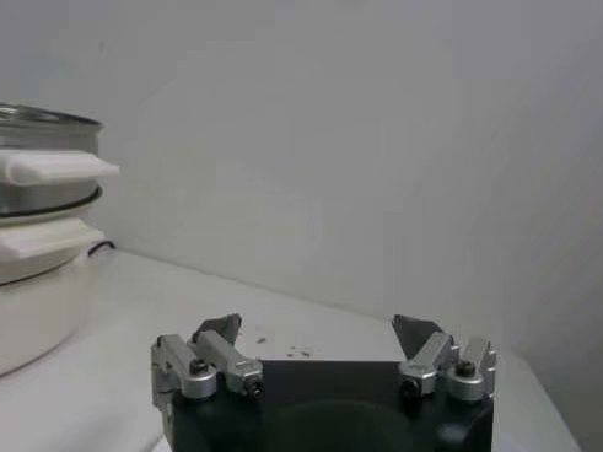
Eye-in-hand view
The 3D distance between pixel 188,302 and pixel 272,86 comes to 0.326 meters.
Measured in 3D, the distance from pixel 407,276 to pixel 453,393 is 0.447 meters.
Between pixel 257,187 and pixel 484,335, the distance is 0.397 meters.
